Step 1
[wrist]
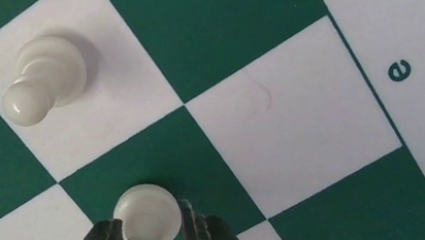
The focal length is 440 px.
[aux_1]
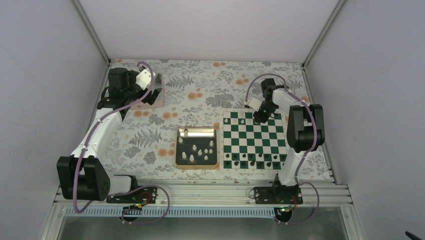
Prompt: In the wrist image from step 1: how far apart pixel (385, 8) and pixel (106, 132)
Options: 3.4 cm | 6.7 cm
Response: 6.7 cm

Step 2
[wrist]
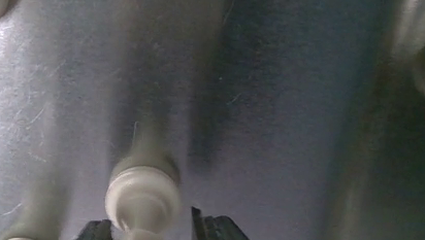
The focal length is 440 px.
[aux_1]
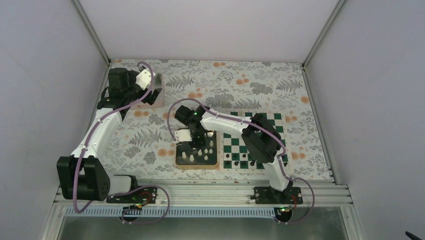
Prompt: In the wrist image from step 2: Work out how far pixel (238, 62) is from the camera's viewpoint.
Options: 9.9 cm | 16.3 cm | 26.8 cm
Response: 9.9 cm

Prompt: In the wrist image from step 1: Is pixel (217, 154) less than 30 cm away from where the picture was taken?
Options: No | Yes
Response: Yes

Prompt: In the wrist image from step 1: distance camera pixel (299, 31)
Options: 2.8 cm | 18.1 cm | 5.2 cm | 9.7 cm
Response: 9.7 cm

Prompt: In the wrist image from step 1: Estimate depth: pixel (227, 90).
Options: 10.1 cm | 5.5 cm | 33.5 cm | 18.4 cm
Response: 10.1 cm

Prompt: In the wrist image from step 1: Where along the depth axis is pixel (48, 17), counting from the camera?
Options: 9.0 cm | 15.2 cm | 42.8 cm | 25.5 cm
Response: 9.0 cm

